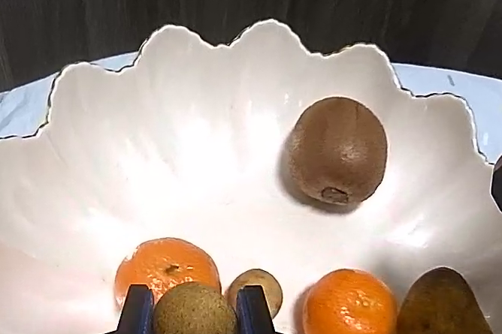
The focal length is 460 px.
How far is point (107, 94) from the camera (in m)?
0.23
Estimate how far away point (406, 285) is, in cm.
23.5
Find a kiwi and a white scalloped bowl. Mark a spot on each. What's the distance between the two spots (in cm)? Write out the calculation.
Kiwi: at (335, 148), depth: about 23.2 cm
White scalloped bowl: at (168, 144), depth: about 26.1 cm
Gap across the image: about 8.8 cm
Depth gap = 26.1 - 23.2 = 2.9 cm
Total distance = sqrt(gap across the image^2 + depth gap^2) = sqrt(8.8^2 + 2.9^2) = 9.3 cm
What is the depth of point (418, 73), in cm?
36.2
